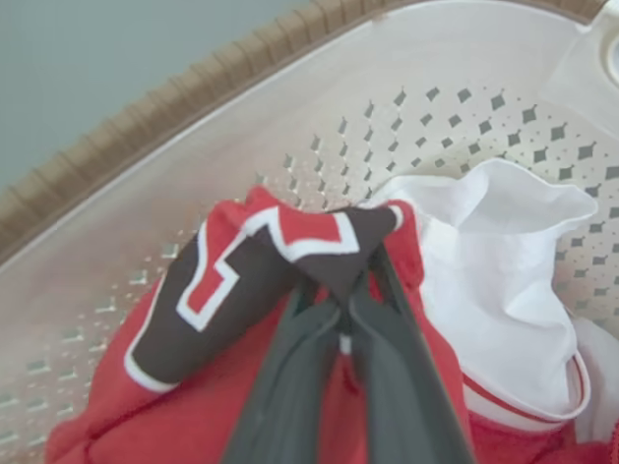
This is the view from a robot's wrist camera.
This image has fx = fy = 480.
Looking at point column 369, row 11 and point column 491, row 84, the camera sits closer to point column 369, row 11.
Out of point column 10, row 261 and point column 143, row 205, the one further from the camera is point column 143, row 205.
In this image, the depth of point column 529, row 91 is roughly 0.168 metres.
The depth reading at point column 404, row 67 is 0.171 metres.
